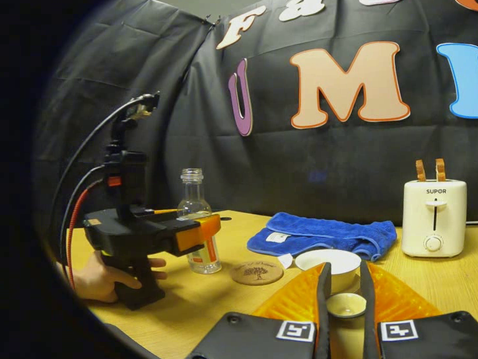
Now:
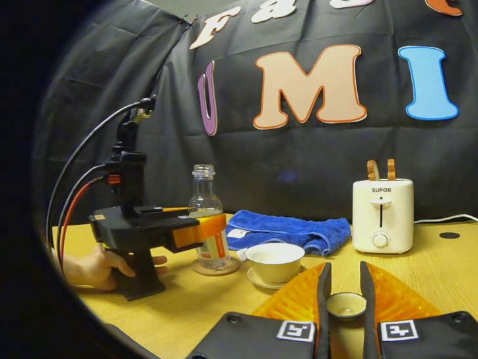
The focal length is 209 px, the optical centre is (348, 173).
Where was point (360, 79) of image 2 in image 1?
[401, 76]
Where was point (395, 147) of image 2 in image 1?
[440, 147]
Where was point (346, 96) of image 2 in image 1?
[388, 93]
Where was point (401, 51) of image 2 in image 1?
[439, 48]
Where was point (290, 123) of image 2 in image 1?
[330, 122]
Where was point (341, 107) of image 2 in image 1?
[383, 105]
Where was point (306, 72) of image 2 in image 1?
[344, 69]
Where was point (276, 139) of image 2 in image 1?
[315, 138]
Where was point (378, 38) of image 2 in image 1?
[415, 34]
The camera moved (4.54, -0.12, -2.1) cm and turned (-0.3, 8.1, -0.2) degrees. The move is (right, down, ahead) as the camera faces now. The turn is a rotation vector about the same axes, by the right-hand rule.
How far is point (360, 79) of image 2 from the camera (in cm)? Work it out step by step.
Same point in image 1: (401, 76)
Lens distortion: too large to triangulate
Estimated depth ≈ 61.9 cm
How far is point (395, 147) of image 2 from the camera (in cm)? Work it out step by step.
Same point in image 1: (440, 147)
Lens distortion: too large to triangulate
Estimated depth ≈ 62.3 cm
